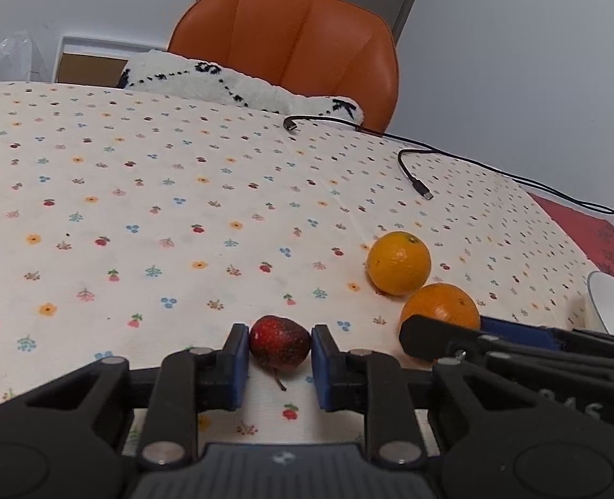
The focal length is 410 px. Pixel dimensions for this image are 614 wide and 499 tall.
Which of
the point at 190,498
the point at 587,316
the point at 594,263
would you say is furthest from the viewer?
the point at 594,263

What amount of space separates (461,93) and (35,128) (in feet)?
4.561

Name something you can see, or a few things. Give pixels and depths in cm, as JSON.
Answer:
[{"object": "small soft red fruit", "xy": [279, 342], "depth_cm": 15.0}]

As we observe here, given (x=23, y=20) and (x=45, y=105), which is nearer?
(x=45, y=105)

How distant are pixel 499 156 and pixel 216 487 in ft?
4.331

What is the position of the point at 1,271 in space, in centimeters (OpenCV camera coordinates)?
(-14.1, 1.1, 14.8)

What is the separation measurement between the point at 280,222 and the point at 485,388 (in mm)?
193

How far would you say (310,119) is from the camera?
459mm

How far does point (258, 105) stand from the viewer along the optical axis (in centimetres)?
73.0

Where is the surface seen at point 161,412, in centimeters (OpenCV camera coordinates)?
(-2.9, 3.3, 7.2)

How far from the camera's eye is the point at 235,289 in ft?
0.659

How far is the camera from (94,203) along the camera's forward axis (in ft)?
0.695

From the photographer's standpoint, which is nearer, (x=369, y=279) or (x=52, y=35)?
(x=369, y=279)

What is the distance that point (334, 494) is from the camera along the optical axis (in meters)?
0.052

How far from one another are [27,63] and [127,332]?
1393 millimetres

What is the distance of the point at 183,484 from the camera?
52 mm

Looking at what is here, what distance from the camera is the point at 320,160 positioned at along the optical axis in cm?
37.3

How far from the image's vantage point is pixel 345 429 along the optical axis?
0.158m
